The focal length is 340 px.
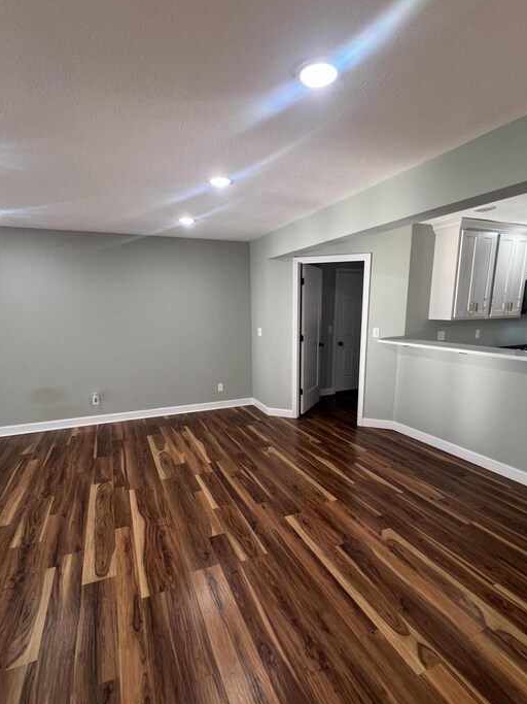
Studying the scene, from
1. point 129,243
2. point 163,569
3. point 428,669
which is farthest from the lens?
point 129,243

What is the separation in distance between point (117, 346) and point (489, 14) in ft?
14.7

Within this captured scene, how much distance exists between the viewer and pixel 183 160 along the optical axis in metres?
2.27

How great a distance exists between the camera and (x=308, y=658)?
145cm

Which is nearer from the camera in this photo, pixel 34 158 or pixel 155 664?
pixel 155 664

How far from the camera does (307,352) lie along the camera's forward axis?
495 cm

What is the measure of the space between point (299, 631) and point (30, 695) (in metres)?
1.18

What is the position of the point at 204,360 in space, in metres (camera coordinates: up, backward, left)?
(-0.15, -5.13, 0.89)

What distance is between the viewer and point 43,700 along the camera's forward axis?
1.28 m

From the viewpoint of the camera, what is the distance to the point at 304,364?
16.0ft

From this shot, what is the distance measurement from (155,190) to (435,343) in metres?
2.93

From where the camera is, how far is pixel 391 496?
280 centimetres

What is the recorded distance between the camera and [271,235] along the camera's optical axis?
178 inches

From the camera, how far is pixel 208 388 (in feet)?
17.1

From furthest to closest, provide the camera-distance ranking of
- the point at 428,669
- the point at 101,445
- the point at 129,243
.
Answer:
the point at 129,243 → the point at 101,445 → the point at 428,669

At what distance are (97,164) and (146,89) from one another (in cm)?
98

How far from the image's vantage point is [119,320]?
4.61 meters

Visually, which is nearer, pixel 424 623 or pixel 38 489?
pixel 424 623

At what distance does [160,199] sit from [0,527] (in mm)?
2894

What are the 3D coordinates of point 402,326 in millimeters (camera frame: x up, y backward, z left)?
(277, -4037, -1627)

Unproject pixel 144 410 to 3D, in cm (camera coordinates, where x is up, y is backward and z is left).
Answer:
(-87, -484, 172)

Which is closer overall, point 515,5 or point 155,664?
point 515,5

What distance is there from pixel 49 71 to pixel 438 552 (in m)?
3.20
